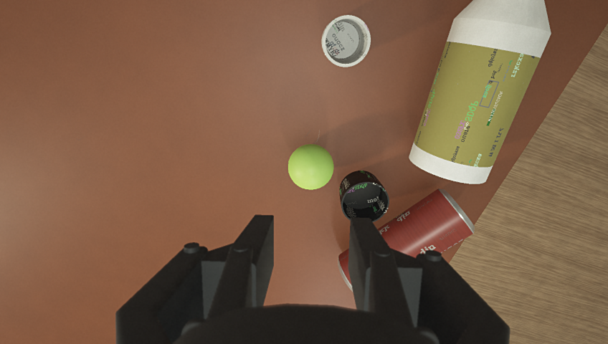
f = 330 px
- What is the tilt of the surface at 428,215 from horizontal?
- Roughly 60°.
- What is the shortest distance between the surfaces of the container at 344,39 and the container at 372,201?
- Roughly 105 mm.
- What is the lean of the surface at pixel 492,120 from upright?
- Roughly 86°.
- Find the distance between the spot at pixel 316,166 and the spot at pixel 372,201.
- Roughly 88 mm.
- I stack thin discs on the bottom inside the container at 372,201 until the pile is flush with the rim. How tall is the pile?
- Roughly 25 mm.
